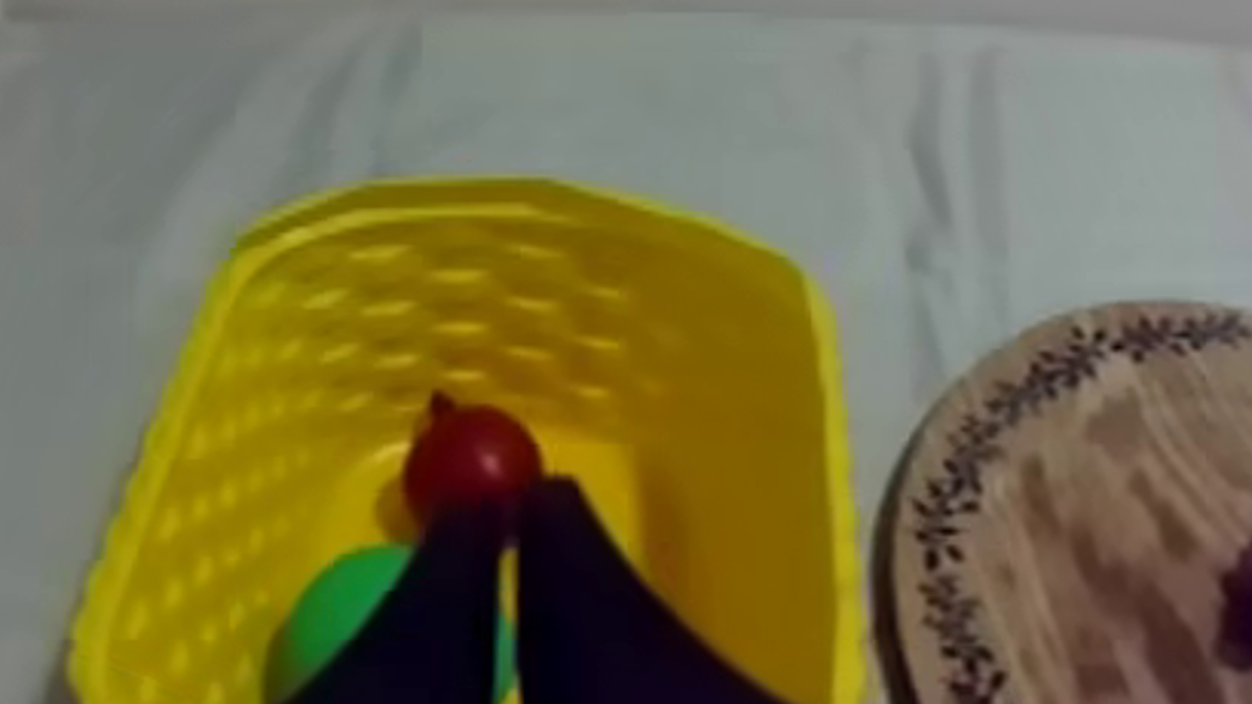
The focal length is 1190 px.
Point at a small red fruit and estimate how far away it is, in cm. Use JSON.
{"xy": [476, 460], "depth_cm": 39.5}
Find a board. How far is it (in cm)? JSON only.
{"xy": [1106, 457], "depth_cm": 43.5}
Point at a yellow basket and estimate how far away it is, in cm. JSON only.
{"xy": [540, 298], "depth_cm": 42.6}
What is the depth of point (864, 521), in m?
0.43
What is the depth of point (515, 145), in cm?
61.3
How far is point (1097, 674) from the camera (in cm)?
36.2
